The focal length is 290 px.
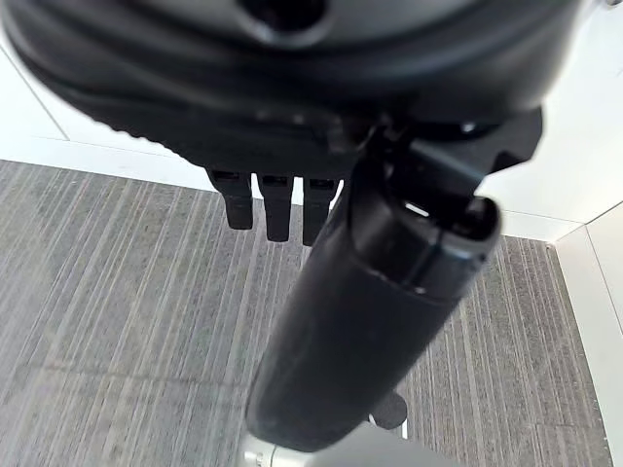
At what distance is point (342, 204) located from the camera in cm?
6.1

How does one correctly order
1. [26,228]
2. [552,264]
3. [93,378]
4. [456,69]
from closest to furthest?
[456,69] < [93,378] < [26,228] < [552,264]

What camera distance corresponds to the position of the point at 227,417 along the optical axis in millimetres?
532

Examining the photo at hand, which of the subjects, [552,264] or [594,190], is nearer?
[594,190]

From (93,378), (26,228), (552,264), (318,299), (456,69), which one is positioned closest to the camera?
(456,69)

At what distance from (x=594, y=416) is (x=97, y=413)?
961 mm

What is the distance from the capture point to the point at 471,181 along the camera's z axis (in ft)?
0.181

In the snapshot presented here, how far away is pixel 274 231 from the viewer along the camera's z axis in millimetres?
156

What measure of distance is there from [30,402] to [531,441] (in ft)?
3.002

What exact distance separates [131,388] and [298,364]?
612mm

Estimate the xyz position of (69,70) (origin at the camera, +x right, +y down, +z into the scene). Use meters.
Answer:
(-0.042, -0.029, 0.048)

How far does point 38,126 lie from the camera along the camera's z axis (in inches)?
23.69

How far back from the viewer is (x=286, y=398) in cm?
8.4

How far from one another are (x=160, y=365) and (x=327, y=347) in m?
0.610

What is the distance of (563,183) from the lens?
681 millimetres

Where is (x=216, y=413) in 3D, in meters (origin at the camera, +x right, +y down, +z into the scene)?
(-0.195, 0.304, 0.531)

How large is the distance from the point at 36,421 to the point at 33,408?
2.4 centimetres

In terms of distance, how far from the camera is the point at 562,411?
60.4cm

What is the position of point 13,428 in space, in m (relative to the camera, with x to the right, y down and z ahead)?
(-0.519, 0.305, 0.474)

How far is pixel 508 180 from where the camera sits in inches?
26.74

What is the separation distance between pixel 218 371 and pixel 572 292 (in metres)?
0.813

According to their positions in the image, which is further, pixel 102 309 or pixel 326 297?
pixel 102 309

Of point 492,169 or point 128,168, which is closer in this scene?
point 492,169
